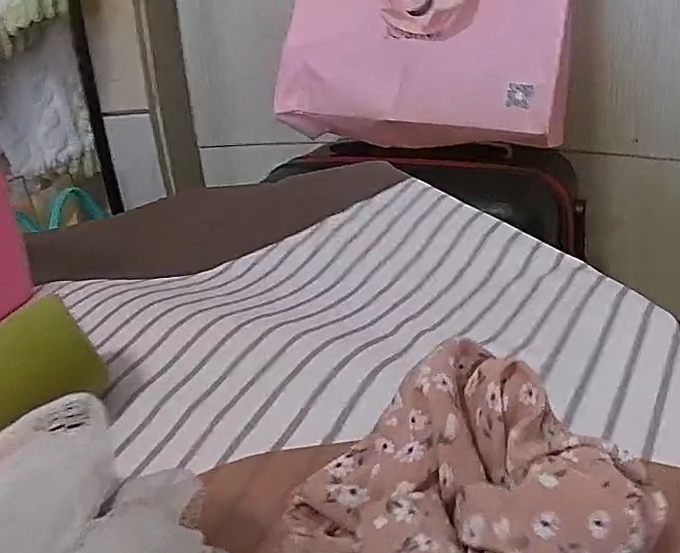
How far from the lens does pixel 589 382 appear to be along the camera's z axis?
0.22 m

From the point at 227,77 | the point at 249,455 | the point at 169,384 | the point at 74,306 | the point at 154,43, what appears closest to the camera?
the point at 249,455

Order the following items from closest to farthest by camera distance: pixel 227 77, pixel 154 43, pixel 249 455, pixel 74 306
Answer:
pixel 249 455 < pixel 74 306 < pixel 227 77 < pixel 154 43

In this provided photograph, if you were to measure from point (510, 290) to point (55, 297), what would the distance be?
169 mm

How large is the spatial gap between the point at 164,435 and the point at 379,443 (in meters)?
0.10

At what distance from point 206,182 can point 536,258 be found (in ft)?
2.79

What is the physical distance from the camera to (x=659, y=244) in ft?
2.85

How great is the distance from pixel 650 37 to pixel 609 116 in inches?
4.39

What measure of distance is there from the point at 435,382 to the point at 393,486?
2.4 centimetres

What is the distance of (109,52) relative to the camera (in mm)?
1215

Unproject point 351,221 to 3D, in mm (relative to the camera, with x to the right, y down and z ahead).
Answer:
(6, -27, 374)

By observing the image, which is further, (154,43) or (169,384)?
(154,43)

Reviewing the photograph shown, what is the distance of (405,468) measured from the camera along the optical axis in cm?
13.9

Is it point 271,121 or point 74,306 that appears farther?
point 271,121

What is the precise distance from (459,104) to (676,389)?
562 millimetres

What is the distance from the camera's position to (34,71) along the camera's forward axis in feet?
3.88

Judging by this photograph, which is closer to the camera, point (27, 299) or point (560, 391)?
point (560, 391)

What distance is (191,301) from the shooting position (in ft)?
1.00

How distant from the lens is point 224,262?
1.168 ft

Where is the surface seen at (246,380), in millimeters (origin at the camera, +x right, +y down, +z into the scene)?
(-31, 33, 240)

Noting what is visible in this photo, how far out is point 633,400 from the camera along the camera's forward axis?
20.5 centimetres

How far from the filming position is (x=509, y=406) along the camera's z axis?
0.470 feet

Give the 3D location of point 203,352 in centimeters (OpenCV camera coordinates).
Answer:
(-4.9, 2.6, 25.9)
